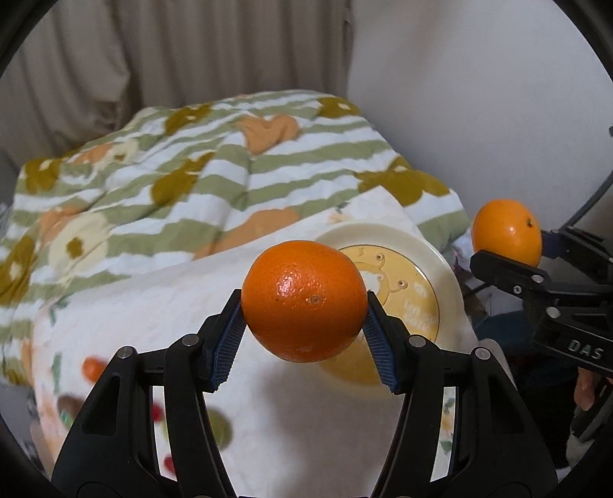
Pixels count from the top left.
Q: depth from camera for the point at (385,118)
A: About 92.0 cm.
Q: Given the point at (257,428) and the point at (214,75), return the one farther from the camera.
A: The point at (214,75).
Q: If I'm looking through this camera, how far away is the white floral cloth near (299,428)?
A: About 16.7 cm.
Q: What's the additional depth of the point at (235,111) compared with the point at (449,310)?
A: About 61.3 cm.
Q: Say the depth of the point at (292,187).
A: About 60.3 cm.
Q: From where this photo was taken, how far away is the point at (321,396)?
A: About 18.8 cm.
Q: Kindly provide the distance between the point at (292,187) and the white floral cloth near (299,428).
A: About 53.3 cm.
